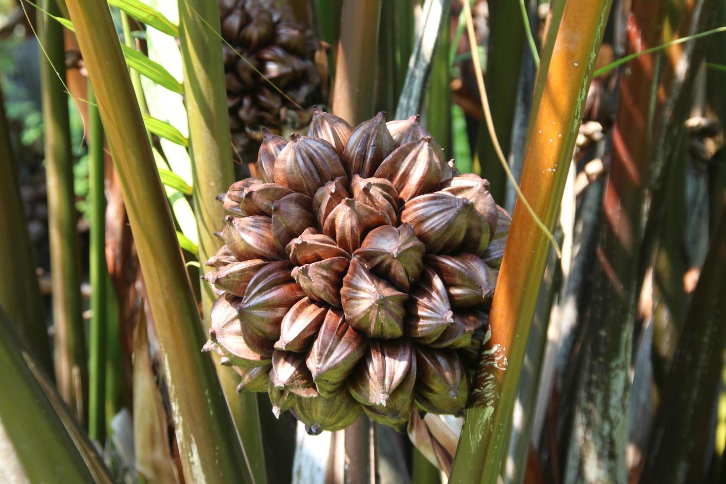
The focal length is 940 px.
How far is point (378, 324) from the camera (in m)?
0.80
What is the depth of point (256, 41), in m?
1.30
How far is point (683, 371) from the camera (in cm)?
110.7
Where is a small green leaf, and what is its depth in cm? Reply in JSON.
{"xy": [151, 69], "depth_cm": 100.4}
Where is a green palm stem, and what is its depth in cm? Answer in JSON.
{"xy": [97, 271], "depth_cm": 127.0}
